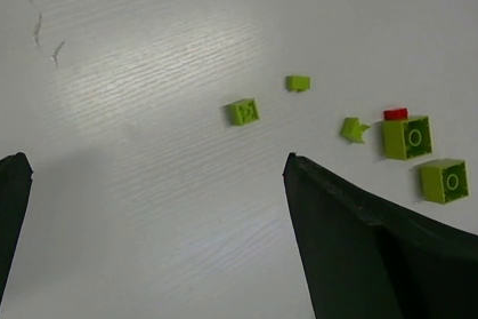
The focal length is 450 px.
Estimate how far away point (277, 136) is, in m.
0.336
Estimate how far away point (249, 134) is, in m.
0.327
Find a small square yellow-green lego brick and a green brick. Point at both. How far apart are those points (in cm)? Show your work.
Small square yellow-green lego brick: at (243, 110), depth ≈ 31.4 cm
Green brick: at (443, 177), depth ≈ 37.6 cm
Offset across the image ≈ 18.9 cm
Depth offset = 37.6 - 31.4 = 6.2 cm
Distance = √(offset across the image² + depth offset²) = √(18.9² + 6.2²) = 19.9 cm
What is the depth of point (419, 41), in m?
0.392
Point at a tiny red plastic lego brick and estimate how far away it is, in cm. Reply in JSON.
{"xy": [395, 114], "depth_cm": 37.3}
